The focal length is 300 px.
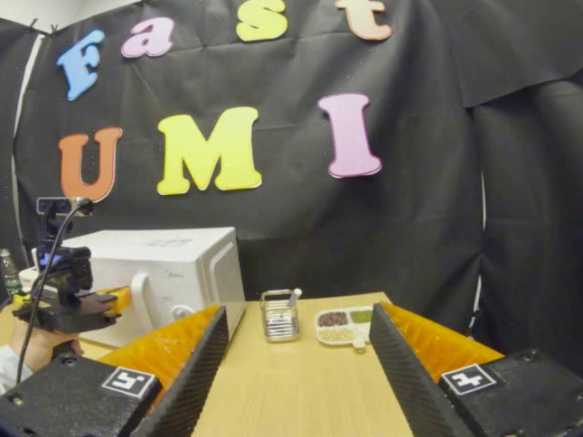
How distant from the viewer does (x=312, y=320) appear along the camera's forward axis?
2.181ft

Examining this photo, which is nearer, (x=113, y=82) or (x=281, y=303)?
(x=281, y=303)

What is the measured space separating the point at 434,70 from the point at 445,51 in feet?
0.41

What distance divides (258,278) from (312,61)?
2.764 ft

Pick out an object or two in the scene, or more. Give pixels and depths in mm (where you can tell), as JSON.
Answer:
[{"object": "microwave", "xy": [175, 275], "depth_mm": 446}, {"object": "clear jar", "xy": [278, 314]}]

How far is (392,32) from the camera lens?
2.634ft

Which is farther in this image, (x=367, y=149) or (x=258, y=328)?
(x=367, y=149)

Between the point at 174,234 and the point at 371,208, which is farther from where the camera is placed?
the point at 371,208

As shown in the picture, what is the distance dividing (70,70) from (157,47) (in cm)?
45.3

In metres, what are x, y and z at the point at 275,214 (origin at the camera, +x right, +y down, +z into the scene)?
(-0.050, -0.014, 0.892)

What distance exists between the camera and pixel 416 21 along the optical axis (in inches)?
30.45

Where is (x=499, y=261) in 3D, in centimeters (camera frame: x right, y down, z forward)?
(64.7, 16.7, 73.0)

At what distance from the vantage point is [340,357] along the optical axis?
493 mm

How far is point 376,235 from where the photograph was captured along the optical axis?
87.4 centimetres

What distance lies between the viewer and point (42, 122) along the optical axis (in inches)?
31.81

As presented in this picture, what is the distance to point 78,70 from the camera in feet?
2.75

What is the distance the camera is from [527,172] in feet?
1.96

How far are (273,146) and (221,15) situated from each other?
657mm
